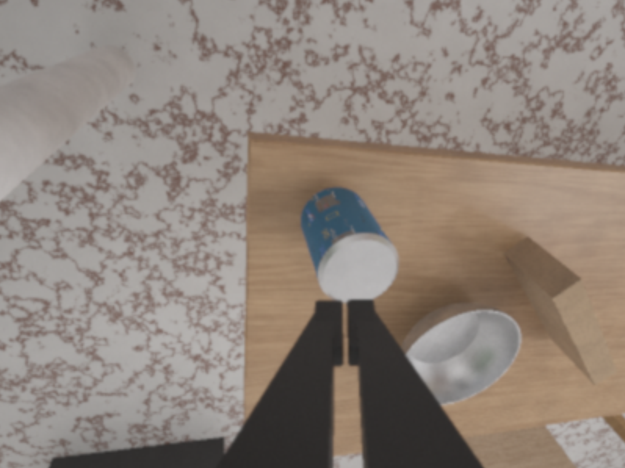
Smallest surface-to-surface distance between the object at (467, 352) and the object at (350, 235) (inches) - 5.3 in
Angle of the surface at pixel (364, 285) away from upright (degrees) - 90°
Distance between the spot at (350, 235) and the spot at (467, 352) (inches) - 14.4 in
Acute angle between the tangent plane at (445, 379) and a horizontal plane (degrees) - 53°
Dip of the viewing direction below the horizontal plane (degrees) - 60°
